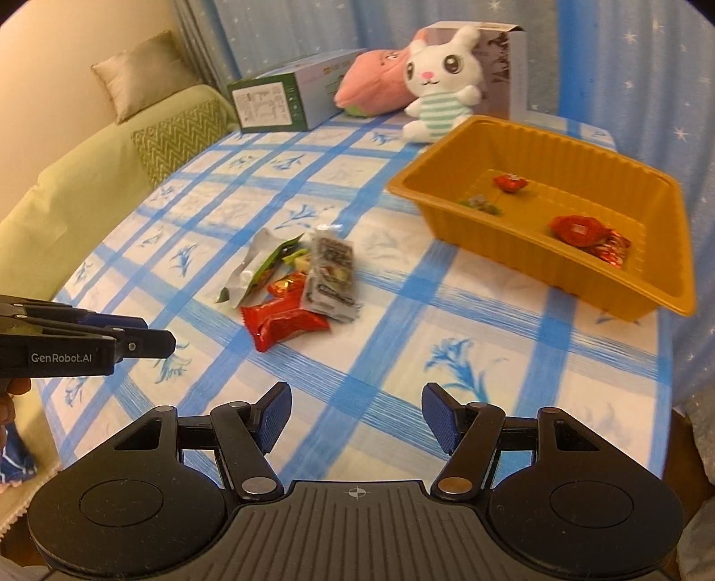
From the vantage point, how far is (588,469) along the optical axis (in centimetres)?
5.3

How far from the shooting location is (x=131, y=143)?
104.8 cm

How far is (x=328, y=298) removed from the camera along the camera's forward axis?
0.891 ft

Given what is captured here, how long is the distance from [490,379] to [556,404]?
0.054m

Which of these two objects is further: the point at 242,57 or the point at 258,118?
the point at 242,57

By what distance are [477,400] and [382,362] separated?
0.077 m

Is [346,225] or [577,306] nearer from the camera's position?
[577,306]

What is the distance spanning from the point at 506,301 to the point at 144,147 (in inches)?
56.50

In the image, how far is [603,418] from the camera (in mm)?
183

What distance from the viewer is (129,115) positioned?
1.041 m

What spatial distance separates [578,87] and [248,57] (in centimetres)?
125.3

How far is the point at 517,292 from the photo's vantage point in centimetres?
26.7

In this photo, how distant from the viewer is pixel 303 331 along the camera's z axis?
28.1cm

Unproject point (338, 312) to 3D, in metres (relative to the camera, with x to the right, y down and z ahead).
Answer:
(-0.015, 0.002, 0.273)

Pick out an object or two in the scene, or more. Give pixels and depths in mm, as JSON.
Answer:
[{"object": "orange ribbed plastic tray", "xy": [581, 277], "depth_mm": 221}]

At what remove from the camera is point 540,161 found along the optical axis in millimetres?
330

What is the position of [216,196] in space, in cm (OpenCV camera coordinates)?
(-22.2, -18.0, 48.2)

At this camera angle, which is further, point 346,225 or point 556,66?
point 556,66
